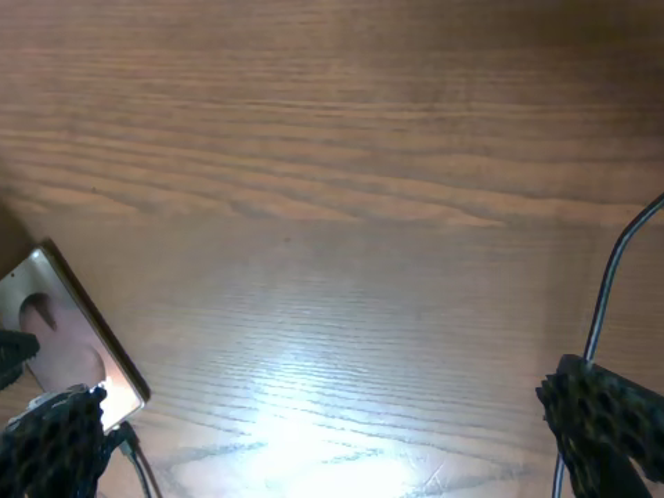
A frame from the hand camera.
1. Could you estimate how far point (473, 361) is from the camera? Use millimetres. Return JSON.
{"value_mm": 341}
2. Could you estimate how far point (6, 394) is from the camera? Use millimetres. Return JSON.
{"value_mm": 387}
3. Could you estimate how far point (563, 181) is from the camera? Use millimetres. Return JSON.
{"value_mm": 329}
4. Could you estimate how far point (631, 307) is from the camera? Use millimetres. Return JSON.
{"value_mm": 327}
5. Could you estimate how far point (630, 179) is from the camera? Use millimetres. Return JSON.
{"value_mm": 324}
